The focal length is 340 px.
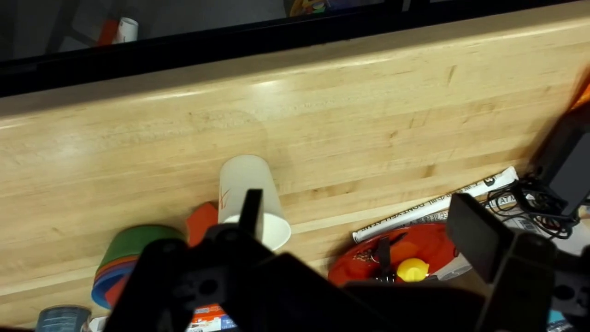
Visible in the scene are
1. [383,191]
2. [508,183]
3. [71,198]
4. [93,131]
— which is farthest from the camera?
[508,183]

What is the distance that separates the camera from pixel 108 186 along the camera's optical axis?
366 mm

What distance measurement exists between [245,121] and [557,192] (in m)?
0.45

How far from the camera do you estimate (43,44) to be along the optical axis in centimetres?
117.3

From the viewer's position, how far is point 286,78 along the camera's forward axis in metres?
0.32

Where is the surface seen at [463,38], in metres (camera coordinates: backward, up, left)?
(-0.330, 0.124, -0.163)

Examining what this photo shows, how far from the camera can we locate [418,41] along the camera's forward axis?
32.9cm

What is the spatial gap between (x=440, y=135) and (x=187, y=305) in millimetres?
391

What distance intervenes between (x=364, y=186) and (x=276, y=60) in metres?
0.23

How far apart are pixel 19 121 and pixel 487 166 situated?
56.4 cm

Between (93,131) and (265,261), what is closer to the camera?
(265,261)

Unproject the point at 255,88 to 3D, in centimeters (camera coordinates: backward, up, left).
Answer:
(-31.5, 7.2, 3.8)

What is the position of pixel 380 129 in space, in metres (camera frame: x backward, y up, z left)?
(-0.393, 0.042, -0.099)

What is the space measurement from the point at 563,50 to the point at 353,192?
0.28m

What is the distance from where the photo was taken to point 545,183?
0.48m

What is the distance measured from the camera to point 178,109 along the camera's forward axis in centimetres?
31.5

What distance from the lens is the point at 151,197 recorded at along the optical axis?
1.285 feet

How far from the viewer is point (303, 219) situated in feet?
1.64

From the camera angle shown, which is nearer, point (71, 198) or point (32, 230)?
point (71, 198)

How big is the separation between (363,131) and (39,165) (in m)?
0.33

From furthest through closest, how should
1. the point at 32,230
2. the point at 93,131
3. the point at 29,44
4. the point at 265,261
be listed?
the point at 29,44
the point at 32,230
the point at 93,131
the point at 265,261

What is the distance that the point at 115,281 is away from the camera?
1.290 feet

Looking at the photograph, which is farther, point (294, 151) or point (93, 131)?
point (294, 151)
